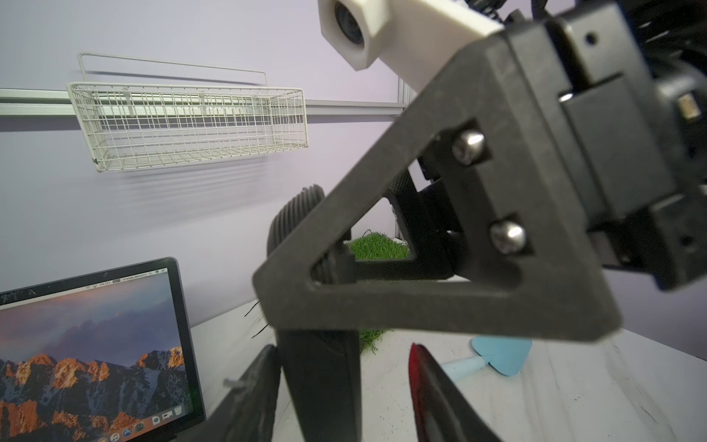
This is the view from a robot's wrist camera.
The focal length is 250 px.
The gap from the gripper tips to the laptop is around 363 millimetres.
